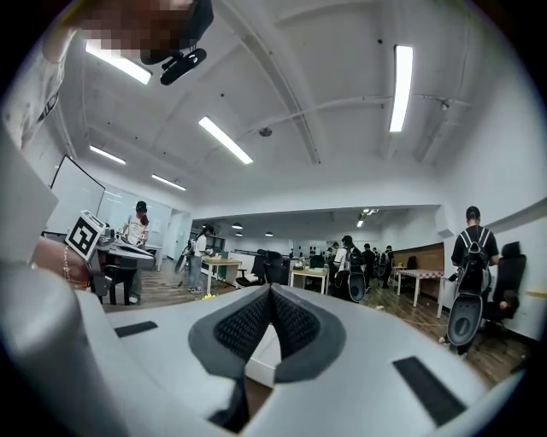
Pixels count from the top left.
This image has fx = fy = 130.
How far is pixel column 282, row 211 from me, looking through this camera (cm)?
309.2 centimetres
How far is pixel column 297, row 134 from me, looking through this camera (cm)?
235.9 centimetres
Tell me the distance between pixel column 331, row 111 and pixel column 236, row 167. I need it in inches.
115.8 inches
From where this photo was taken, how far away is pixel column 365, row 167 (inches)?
91.2 inches
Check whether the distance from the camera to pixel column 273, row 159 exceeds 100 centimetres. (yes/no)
yes
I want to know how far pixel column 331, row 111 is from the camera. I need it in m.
1.690 metres
